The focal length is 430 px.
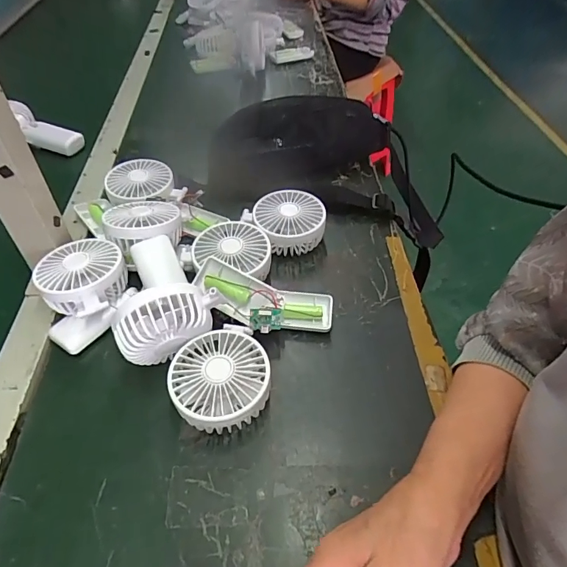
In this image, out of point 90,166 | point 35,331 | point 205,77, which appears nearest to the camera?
point 35,331

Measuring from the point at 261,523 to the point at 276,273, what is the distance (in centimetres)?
26.7

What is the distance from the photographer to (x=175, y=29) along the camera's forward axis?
0.966 meters

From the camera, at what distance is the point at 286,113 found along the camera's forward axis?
0.628 metres

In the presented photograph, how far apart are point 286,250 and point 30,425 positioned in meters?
0.312

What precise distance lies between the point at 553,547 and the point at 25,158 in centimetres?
51.3

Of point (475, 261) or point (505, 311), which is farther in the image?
point (475, 261)

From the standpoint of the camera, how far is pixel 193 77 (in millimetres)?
810

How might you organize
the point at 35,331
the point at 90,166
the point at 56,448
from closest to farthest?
the point at 56,448
the point at 35,331
the point at 90,166

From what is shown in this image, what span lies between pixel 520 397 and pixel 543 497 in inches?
2.99

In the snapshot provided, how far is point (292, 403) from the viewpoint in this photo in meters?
0.397

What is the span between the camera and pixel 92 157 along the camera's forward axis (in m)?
0.640

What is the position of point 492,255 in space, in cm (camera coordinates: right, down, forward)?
(78.0, -10.6, 159.4)

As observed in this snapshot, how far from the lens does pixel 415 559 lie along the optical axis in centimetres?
24.0

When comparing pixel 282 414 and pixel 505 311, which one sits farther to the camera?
pixel 282 414

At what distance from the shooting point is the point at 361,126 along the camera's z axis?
618 mm

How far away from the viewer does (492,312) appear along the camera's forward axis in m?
0.346

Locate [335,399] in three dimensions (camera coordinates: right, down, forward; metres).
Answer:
(0.048, 0.107, 0.398)

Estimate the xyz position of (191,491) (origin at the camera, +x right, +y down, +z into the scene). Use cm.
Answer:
(-7.5, 16.8, 34.8)

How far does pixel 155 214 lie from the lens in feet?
1.584

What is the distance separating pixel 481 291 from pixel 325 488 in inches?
46.42

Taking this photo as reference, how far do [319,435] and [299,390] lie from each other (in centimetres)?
4.6

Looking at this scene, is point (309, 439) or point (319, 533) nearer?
point (319, 533)
